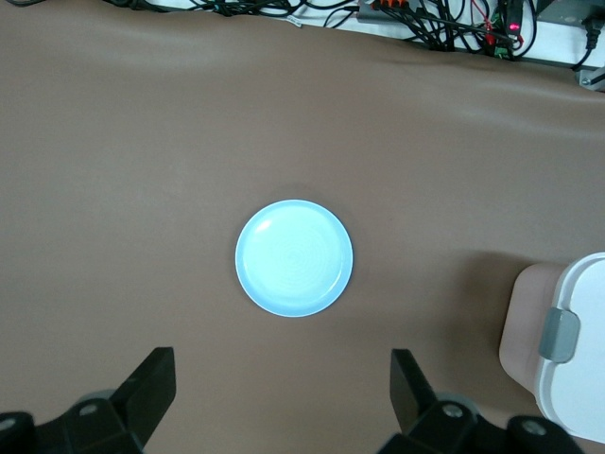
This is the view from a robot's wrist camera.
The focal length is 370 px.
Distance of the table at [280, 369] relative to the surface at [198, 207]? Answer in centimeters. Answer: About 29.5 cm apart.
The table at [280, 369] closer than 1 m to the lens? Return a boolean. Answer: true
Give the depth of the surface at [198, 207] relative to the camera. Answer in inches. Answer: Maybe 23.4 in.
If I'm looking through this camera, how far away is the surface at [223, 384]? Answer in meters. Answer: The surface at [223, 384] sits about 0.592 m away.
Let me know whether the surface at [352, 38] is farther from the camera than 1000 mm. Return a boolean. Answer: false
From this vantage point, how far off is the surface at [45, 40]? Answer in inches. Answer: Its depth is about 23.2 in.
